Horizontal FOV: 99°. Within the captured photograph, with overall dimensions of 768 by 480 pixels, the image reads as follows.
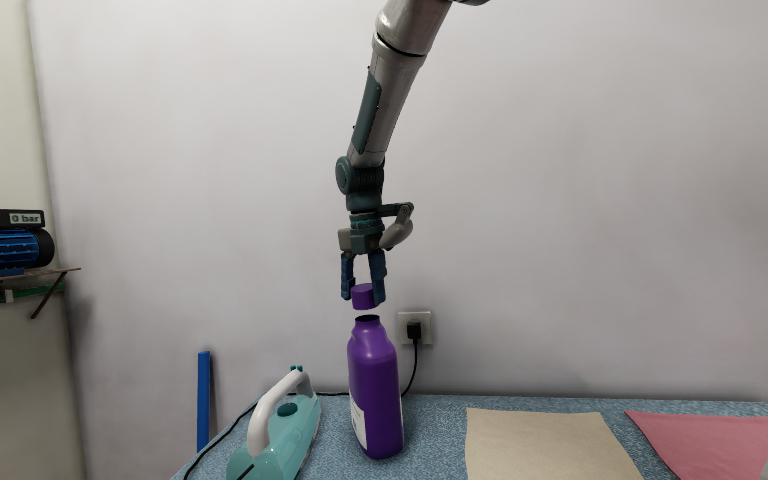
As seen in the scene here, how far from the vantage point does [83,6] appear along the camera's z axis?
992 mm

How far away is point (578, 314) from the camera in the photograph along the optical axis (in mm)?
777

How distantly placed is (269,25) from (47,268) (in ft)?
3.36

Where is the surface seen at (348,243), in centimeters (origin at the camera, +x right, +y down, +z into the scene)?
(-7.0, 0.7, 64.6)

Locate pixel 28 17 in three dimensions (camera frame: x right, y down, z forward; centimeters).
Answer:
(-112.5, -70.4, 103.4)

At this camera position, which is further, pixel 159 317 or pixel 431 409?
pixel 159 317

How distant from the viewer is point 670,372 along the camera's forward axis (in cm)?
74.7

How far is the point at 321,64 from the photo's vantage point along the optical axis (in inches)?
33.88

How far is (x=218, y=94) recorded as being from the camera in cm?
92.3

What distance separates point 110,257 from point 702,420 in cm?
157.4

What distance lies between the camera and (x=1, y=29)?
0.97 m

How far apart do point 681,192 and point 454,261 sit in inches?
20.28

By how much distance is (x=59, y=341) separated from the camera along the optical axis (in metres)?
1.05

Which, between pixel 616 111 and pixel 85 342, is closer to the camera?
pixel 616 111

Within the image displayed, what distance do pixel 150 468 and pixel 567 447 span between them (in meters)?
1.23

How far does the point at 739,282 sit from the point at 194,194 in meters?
1.37

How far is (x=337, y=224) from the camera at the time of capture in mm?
879

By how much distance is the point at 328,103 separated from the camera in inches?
33.99

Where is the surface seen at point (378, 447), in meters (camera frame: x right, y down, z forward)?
(-0.010, 0.389, 0.613)

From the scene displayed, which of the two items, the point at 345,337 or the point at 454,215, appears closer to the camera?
the point at 454,215

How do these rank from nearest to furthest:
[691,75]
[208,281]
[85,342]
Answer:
[691,75] < [208,281] < [85,342]

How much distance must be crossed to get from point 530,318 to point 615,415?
249 mm

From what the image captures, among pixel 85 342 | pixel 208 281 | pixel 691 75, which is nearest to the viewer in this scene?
pixel 691 75
